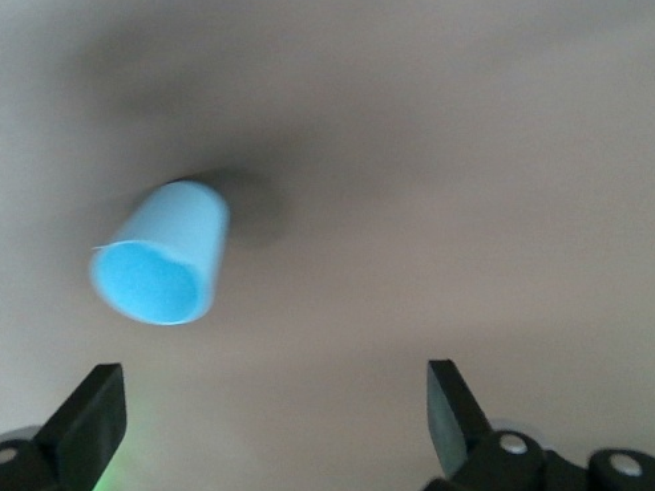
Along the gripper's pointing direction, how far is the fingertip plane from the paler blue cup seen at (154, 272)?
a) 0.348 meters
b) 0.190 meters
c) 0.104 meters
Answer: b)
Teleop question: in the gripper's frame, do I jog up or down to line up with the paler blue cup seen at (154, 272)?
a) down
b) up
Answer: a)
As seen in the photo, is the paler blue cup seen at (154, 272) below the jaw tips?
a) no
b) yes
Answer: a)
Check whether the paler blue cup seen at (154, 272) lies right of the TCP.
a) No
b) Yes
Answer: a)
